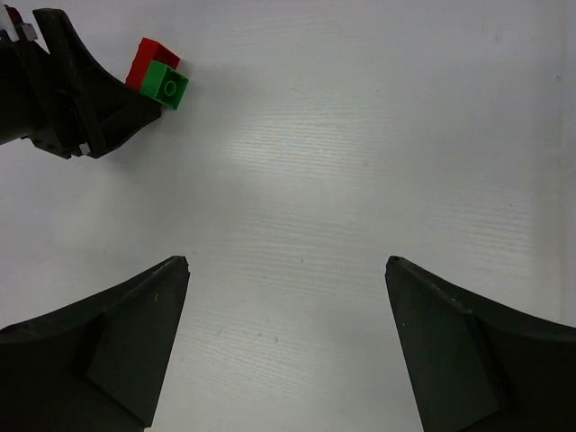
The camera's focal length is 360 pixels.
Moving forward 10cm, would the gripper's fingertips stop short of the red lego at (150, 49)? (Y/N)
Y
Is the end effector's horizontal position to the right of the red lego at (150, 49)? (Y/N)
Y
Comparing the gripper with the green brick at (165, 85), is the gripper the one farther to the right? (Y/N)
Y
